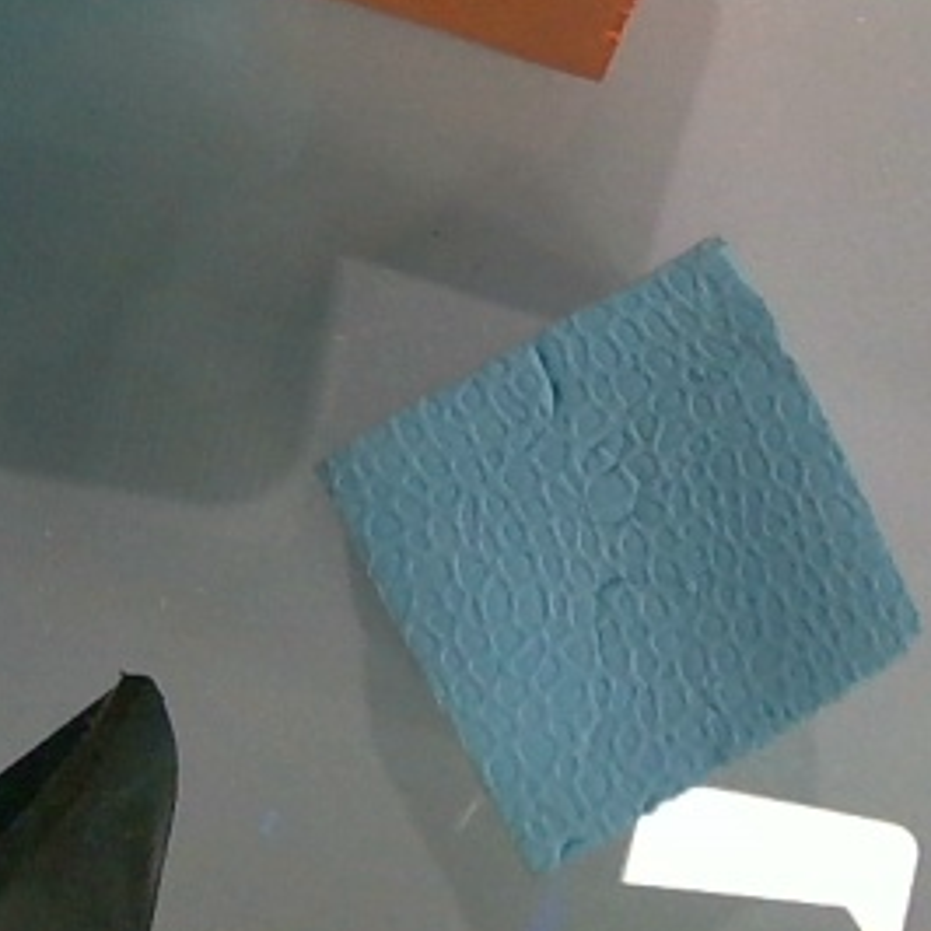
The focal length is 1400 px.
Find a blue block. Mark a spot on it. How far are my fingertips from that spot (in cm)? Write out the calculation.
Where the fingertips would meet: at (715, 736), depth ≈ 10.2 cm
Blue block: at (621, 547), depth ≈ 17.0 cm
Ahead = object depth - fingertip depth = 17.0 - 10.2 = 6.8 cm
Right of the fingertips ≈ -0.5 cm
Down from the fingertips ≈ -0.9 cm
Straight-line distance = √(ahead² + right² + down²) = √(6.8² + (-0.5)² + (-0.9)²) = 6.9 cm
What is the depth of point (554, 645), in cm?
16.8
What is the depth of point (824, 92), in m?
0.243
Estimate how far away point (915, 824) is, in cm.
24.1
